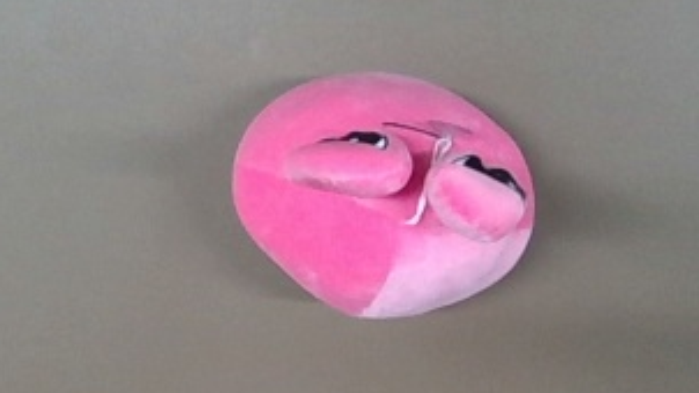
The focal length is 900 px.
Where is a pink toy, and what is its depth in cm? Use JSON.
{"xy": [380, 186], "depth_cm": 44.3}
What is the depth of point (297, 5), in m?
0.607
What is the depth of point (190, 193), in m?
0.637
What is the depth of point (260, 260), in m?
0.645
